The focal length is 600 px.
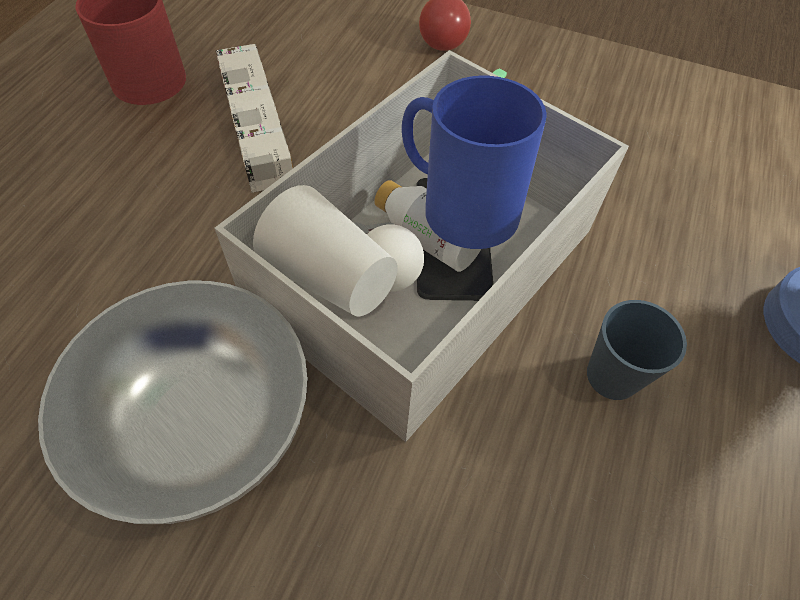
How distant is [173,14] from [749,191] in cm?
75.6

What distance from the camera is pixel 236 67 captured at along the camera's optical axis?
69.7cm

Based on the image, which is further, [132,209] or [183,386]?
[132,209]

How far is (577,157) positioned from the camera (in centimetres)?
57.1

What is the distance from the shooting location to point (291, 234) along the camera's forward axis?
1.473 ft

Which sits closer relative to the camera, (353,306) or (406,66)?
(353,306)

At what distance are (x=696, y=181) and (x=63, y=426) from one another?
2.189ft

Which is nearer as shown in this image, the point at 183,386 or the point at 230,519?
the point at 230,519

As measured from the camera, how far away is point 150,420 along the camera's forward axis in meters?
0.50

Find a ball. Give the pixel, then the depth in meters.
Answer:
(444, 23), 0.735 meters

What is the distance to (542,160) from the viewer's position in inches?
23.73

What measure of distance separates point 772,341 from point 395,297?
1.174 ft

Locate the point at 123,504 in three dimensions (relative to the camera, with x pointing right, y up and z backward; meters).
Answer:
(-0.201, -0.148, -0.437)

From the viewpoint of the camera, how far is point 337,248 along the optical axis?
0.44m

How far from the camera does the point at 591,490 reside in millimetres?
488

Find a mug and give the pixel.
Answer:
[475,172]

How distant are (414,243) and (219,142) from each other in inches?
12.57

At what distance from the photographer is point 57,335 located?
549 mm

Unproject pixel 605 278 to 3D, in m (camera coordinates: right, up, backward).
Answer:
(0.205, 0.021, -0.600)
